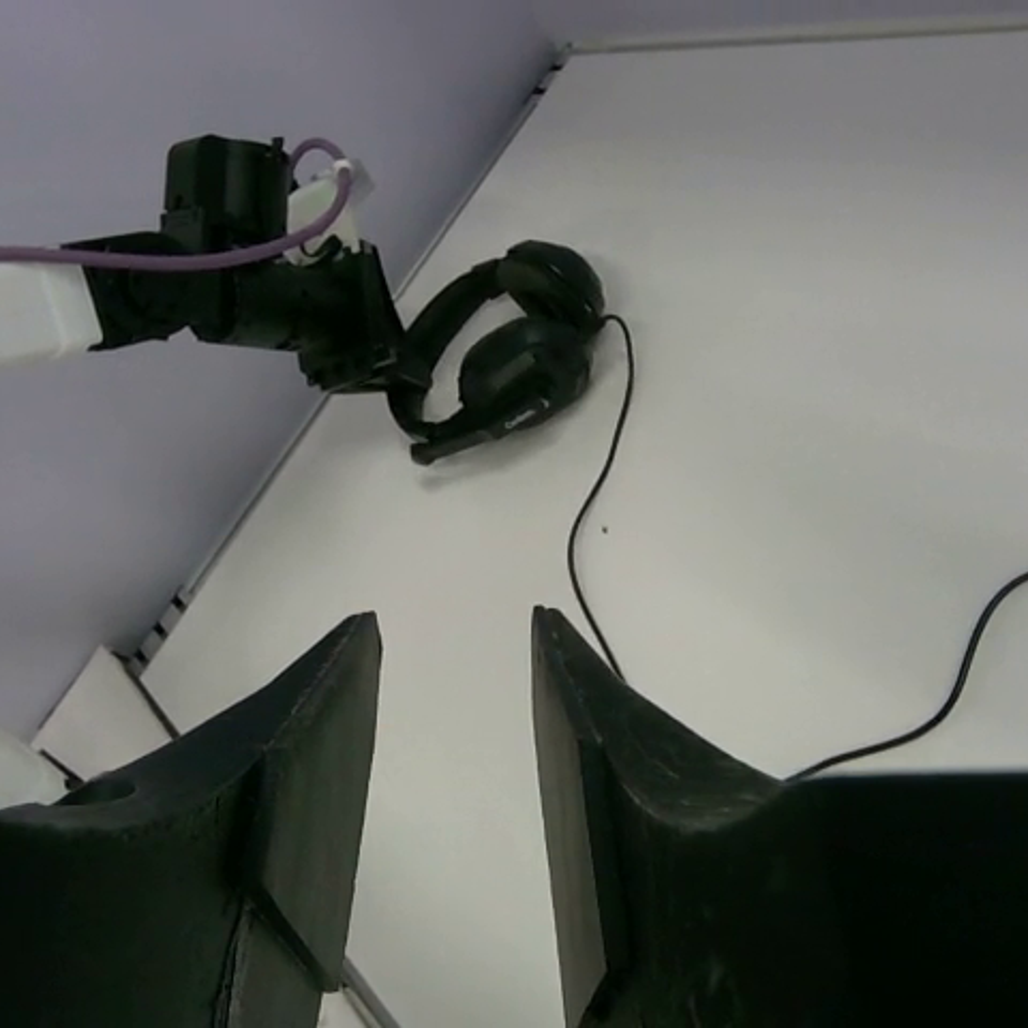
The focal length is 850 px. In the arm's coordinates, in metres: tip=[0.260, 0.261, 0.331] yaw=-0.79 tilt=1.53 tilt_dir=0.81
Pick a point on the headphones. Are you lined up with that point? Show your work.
Headphones: at (525, 373)
Going straight down, the gripper lands at: (865, 926)
Error right in the picture ≈ -0.105 m
Error up in the picture ≈ 0.323 m
Picture right, in the arm's axes = (cos(yaw), sin(yaw)) = (cos(-0.79), sin(-0.79)) = (0.704, -0.710)
Picture up, in the arm's axes = (-sin(yaw), cos(yaw)) = (0.710, 0.704)
Move = error right × picture right + error up × picture up = -0.105 × (0.704, -0.710) + 0.323 × (0.710, 0.704) = (0.155, 0.302) m
New position = tip + move = (0.260, 0.261) + (0.155, 0.302) = (0.415, 0.563) m
Distance to move = √(0.155² + 0.302²) = 0.339 m
Lined up (within 0.02 m)? 0.339 ≥ 0.02, so no
